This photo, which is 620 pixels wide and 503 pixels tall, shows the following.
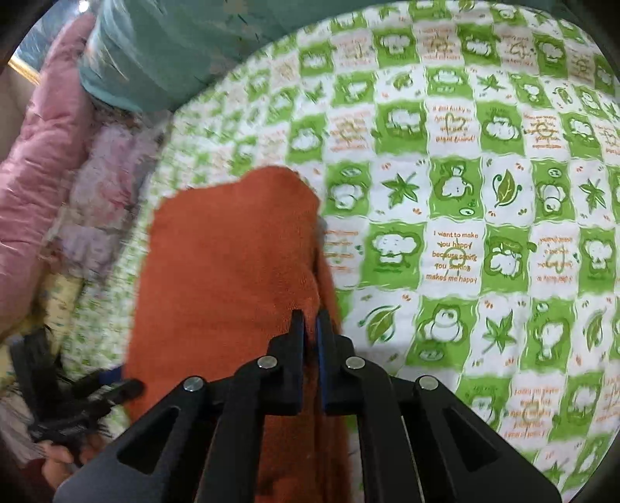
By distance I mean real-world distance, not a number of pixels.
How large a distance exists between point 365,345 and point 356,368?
6.8 cm

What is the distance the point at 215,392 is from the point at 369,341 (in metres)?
0.098

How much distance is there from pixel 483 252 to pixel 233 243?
0.171 meters

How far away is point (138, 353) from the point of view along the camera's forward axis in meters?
0.186

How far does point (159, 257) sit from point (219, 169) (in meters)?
0.118

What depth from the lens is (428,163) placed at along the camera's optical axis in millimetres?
142

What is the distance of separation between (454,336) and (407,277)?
0.158 ft

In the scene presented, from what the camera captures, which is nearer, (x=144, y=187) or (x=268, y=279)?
(x=268, y=279)

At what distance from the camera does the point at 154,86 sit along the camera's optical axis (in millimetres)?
284

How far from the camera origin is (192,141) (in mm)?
297

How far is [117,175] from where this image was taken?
0.352 metres

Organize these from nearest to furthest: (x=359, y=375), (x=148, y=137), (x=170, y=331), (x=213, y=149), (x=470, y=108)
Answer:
1. (x=359, y=375)
2. (x=470, y=108)
3. (x=170, y=331)
4. (x=213, y=149)
5. (x=148, y=137)

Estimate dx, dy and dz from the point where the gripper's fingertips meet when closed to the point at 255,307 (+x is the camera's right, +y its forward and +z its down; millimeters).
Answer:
(-34, 17, -4)

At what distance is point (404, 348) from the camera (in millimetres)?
127

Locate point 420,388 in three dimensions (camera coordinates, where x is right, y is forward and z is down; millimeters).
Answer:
(37, 63, 43)

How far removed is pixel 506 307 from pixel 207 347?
20.3 cm

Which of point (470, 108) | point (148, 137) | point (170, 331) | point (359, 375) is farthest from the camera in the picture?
point (148, 137)

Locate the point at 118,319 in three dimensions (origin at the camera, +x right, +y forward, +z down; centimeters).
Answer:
(-34.1, 32.1, 11.5)

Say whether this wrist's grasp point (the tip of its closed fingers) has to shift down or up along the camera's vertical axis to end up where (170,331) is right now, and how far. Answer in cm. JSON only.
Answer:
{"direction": "down", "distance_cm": 3.0}

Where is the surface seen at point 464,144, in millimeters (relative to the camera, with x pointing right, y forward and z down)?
(109, 126, -77)

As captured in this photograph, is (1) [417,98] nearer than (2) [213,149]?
Yes

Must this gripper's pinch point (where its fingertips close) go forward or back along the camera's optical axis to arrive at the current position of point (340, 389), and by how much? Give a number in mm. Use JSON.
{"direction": "back", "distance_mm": 62}

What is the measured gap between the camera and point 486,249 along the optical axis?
12.0 centimetres

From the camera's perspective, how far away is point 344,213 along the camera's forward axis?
0.565 ft

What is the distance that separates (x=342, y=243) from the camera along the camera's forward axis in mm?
166

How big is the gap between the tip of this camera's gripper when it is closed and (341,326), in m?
0.028

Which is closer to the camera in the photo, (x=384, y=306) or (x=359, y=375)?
(x=359, y=375)
